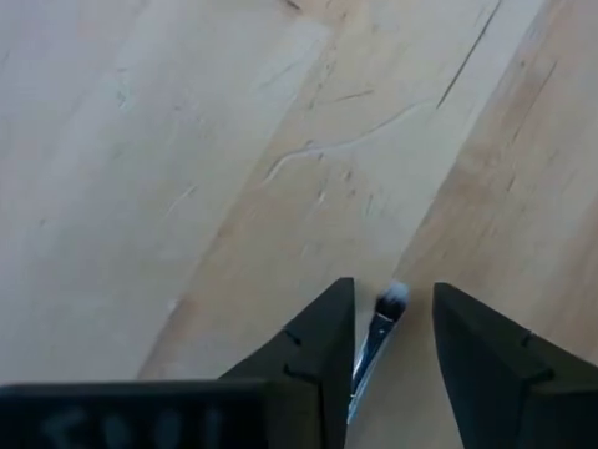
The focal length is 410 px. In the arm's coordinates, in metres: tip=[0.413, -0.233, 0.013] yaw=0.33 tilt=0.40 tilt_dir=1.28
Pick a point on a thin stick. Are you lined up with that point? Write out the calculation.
Thin stick: at (379, 327)
Going straight down, the gripper lands at: (397, 298)
Error right in the picture ~ -0.007 m
Error up in the picture ~ -0.006 m
Picture right, in the arm's axes = (cos(yaw), sin(yaw)) = (cos(0.33), sin(0.33)) = (0.946, 0.324)
Picture up, in the arm's axes = (-sin(yaw), cos(yaw)) = (-0.324, 0.946)
Move = error right * picture right + error up * picture up = -0.007 * (0.946, 0.324) + (-0.006) * (-0.324, 0.946) = (-0.005, -0.008) m
Goal = tip + move = (0.413, -0.233) + (-0.005, -0.008) = (0.408, -0.241) m
Distance to move = sqrt((-0.005)**2 + (-0.008)**2) = 0.009 m
Lined up (within 0.02 m)? 0.009 < 0.02, so yes
